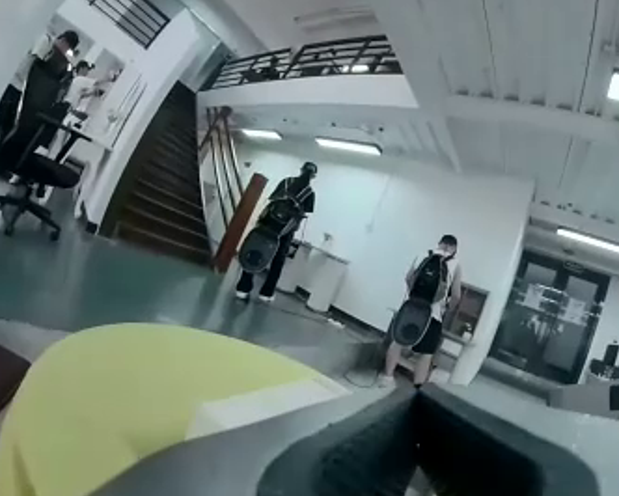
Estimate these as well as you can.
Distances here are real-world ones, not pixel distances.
If I drew a straight line from the spot at pixel (213, 245) to the spot at pixel (549, 166), how long would it be?
Answer: 4.23 meters
Given 2 meters, is the spot at pixel (213, 245) nearer the camera than that?
Answer: No
Is the spot at pixel (258, 2) nearer than 10 meters to the camera or not?
Answer: Yes
Estimate how far from the lens the spot at pixel (358, 237) is.
Answer: 3.93 meters
Has the spot at pixel (360, 275) got more than 9 meters of space between it and the camera?
Answer: No
How far is the spot at pixel (258, 2) located from the spot at pixel (442, 200)?
Answer: 6.90 meters
Where along the depth axis is the spot at pixel (364, 303), counting from the camera?
Answer: 3.62 meters
